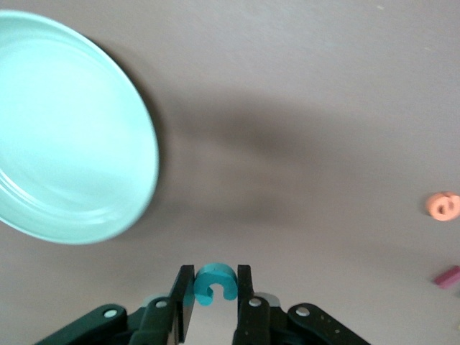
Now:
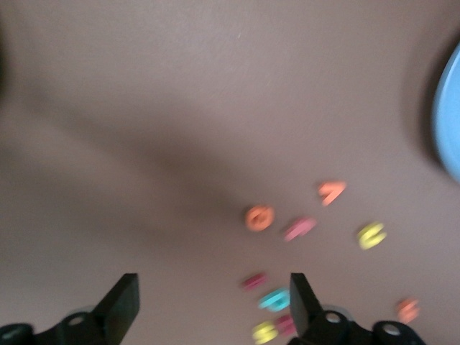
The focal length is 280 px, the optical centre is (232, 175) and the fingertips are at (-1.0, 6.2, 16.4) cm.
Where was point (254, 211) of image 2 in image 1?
[436, 200]
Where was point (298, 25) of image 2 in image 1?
out of view
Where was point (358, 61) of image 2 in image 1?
out of view
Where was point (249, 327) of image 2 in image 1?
[456, 325]
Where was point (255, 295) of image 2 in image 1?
[455, 290]
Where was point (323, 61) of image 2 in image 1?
out of view
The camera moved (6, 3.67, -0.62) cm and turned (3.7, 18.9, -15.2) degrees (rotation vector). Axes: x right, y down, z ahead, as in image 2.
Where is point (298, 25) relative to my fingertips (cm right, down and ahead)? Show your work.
Match in image 1: out of view, so can't triangulate
Estimated depth ~ 24.6 cm
Right of the camera ~ 5.9 cm
Down from the camera ~ -13.4 cm
Offset = (right, down, depth) - fingertips = (5.9, -13.4, 24.6) - (-1.0, 6.2, 16.4) = (6.9, -19.6, 8.2) cm
Between the fingers? no
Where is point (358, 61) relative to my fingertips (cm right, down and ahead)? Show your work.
Match in image 1: out of view, so can't triangulate
Estimated depth ~ 26.4 cm
Right of the camera ~ 12.0 cm
Down from the camera ~ -10.9 cm
Offset = (right, down, depth) - fingertips = (12.0, -10.9, 26.4) - (-1.0, 6.2, 16.4) = (13.0, -17.1, 10.0) cm
Between the fingers? no
